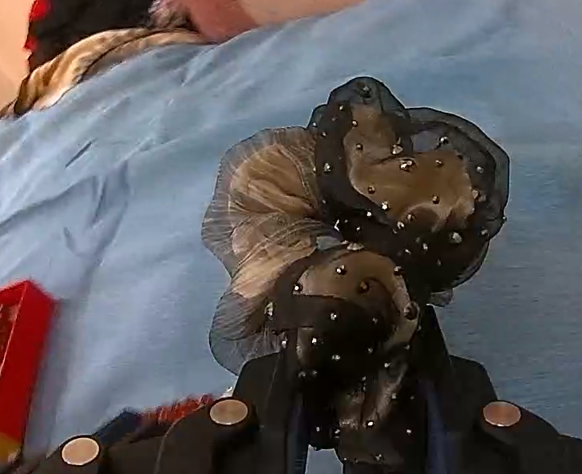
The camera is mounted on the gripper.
Of the point at (x=130, y=153) and the point at (x=157, y=25), the more remote from the camera is the point at (x=157, y=25).
The point at (x=175, y=233) has a depth from the camera of 32.3 cm.
The distance between the lens and the point at (x=114, y=39) is 58.7 cm.
The estimated depth of the point at (x=426, y=179) from the camera is 10.7 cm.
From the camera, the point at (x=302, y=183) is more distant than the point at (x=355, y=468) by 3.4 cm.
The distance from the point at (x=114, y=39) to the point at (x=175, y=233) is 40.1 cm.
